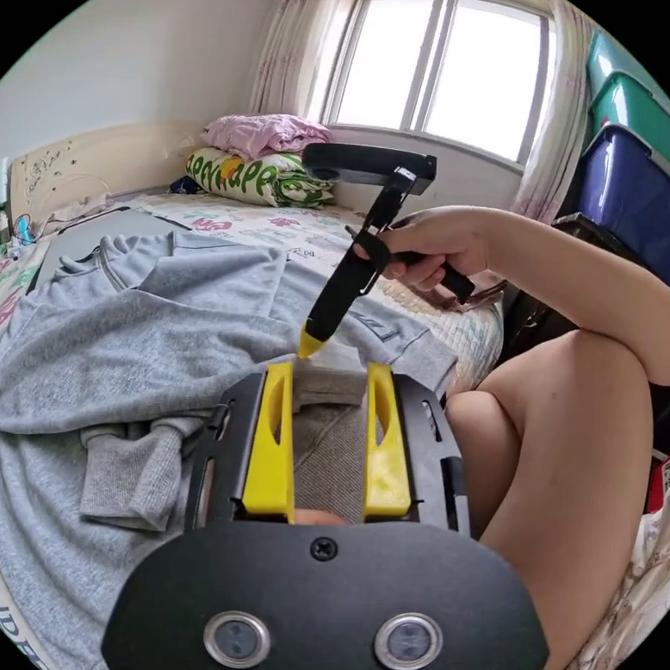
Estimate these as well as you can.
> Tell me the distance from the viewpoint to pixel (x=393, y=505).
5.7 centimetres
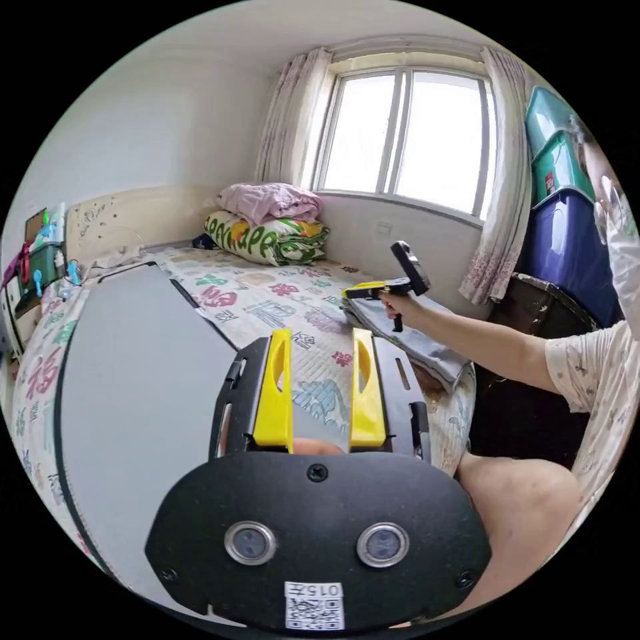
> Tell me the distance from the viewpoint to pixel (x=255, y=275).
107.2 centimetres
